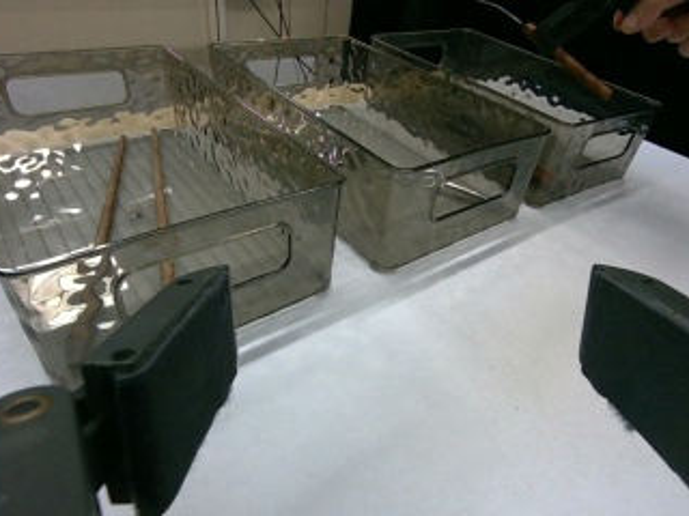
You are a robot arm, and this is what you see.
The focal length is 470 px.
Relative to the camera, pixel 72,250 sits at a depth of 295 mm.
Checking pixel 584,450 against pixel 63,87, the one with less depth is pixel 584,450.
Measured from the camera, the farther of pixel 276,213 and pixel 580,104 is pixel 580,104.
Going straight from pixel 72,250 to pixel 276,213 covers 152 mm.
The depth at pixel 328,194 is 239 mm.
Looking through the camera, pixel 569,160 is about 374 mm away.
